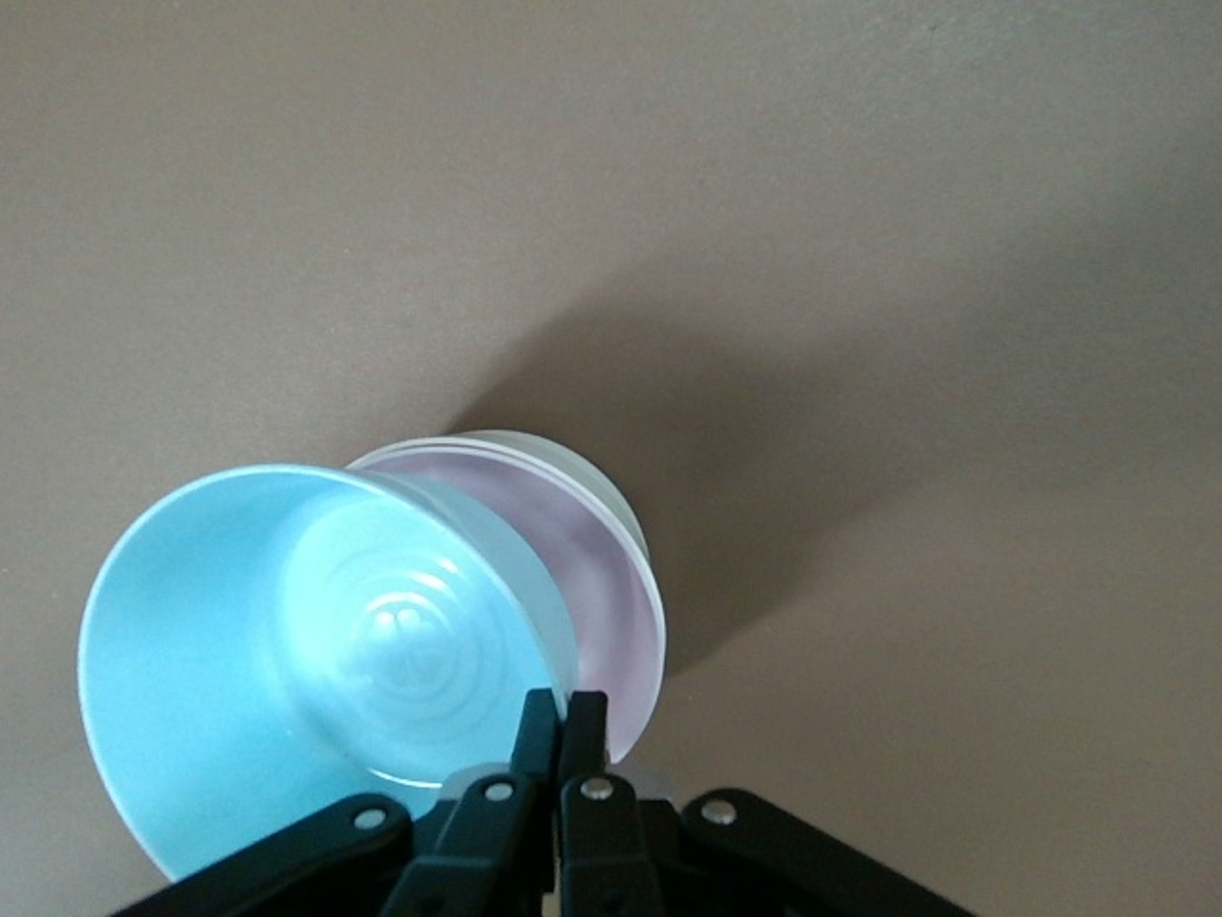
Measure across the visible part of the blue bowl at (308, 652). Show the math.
Actual span ≈ 10.6 cm
Opposite edges: (80, 706), (553, 584)
Span in the image = √((553 − 80)² + (706 − 584)²) = 488 px
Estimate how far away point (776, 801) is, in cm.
26.7
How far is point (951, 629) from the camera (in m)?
0.230
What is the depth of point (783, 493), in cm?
22.7
